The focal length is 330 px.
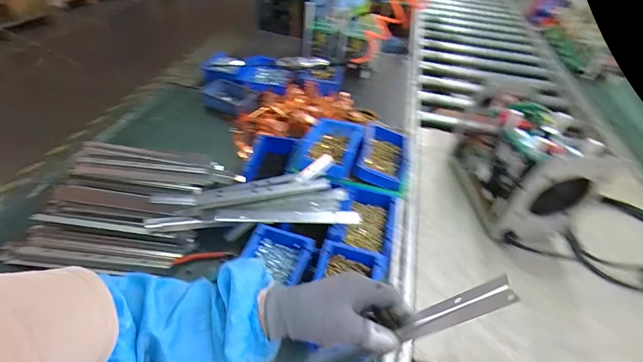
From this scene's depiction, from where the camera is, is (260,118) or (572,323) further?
(260,118)

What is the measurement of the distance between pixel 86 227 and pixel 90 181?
0.110 m

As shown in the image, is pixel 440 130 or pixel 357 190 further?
pixel 440 130

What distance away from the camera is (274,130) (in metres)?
0.880

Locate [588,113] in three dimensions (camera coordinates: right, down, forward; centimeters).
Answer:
(97.3, -24.5, 120.2)

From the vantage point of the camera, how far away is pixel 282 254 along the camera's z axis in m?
0.582

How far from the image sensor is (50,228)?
1.964ft

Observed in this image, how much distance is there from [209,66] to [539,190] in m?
0.959

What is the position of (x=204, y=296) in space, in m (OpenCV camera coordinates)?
(-0.115, 0.114, 0.326)

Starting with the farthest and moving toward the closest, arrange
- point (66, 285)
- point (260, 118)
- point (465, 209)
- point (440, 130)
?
point (440, 130)
point (260, 118)
point (465, 209)
point (66, 285)

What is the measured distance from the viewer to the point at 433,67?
4.743 ft

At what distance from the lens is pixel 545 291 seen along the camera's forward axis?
2.055ft

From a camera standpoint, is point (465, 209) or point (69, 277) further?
point (465, 209)

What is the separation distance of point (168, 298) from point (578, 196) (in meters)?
0.716

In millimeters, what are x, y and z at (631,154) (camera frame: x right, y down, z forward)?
(948, -80, 1010)

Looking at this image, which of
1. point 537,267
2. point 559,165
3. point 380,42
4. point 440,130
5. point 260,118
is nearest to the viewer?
point 559,165

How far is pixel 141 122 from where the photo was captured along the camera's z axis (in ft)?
3.076

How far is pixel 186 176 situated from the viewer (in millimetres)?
671

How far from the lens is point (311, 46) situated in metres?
1.244

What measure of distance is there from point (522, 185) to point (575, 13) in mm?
1623

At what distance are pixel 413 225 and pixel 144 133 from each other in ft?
2.582

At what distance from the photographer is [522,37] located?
1918mm

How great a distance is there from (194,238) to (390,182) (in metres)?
0.400
